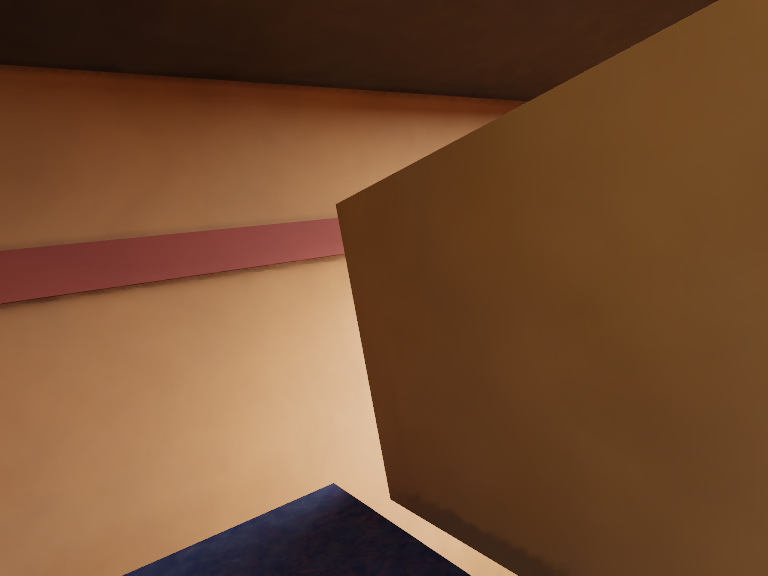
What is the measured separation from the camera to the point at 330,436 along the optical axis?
2452 mm

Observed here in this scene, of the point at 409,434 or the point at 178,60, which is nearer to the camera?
the point at 409,434

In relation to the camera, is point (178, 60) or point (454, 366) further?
point (178, 60)

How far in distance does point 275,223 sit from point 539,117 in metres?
1.78

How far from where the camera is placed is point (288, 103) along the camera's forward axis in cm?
246.8

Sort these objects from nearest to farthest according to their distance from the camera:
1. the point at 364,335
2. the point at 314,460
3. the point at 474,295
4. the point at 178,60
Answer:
the point at 474,295
the point at 364,335
the point at 178,60
the point at 314,460

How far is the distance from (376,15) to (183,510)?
2.34 metres

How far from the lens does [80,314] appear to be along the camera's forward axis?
1.91 meters

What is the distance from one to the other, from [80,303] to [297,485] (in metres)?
1.32

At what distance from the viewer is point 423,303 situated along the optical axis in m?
1.19

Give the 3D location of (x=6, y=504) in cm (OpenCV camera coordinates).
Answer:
(-143.8, 82.5, 174.4)

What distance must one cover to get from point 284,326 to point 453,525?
1396mm

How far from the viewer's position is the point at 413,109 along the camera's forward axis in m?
2.91

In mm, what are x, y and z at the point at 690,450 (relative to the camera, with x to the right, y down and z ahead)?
(460, 244, 687)

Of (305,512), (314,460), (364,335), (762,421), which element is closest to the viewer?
(762,421)

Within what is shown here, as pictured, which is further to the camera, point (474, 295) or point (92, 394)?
point (92, 394)

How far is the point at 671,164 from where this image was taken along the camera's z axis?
643mm

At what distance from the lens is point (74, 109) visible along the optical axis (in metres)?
1.95

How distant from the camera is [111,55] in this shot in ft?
6.27

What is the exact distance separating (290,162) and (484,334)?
1781 millimetres

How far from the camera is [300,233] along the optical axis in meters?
2.40

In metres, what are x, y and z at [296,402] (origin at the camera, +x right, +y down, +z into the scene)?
(-0.453, 0.592, 2.368)

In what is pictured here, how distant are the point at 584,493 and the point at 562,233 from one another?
49.1 cm
